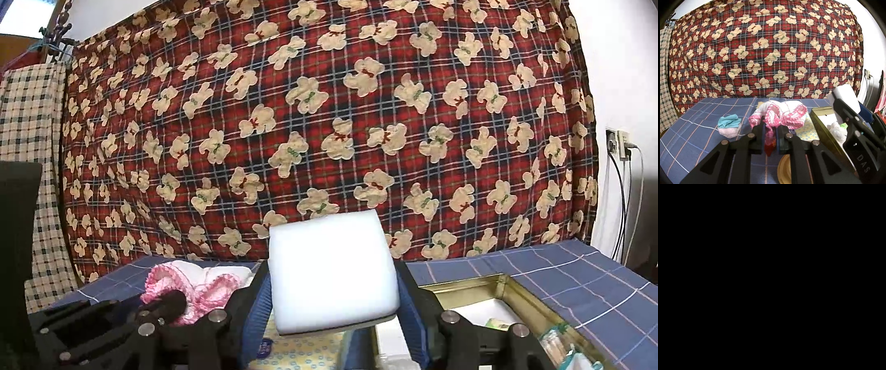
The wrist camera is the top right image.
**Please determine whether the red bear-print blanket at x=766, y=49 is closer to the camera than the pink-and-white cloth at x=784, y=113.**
No.

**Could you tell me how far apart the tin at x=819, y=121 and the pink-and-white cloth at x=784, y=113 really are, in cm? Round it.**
17

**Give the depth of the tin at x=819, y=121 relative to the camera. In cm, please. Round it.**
22

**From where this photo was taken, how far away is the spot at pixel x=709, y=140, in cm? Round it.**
19

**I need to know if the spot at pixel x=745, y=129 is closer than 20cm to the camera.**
No.

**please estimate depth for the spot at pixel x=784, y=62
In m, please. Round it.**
0.40

